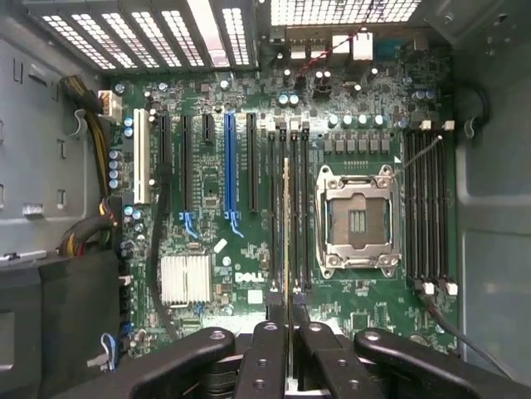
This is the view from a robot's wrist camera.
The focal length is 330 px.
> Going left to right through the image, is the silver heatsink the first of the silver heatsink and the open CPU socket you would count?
Yes
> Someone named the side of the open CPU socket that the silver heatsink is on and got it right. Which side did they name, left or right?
Left
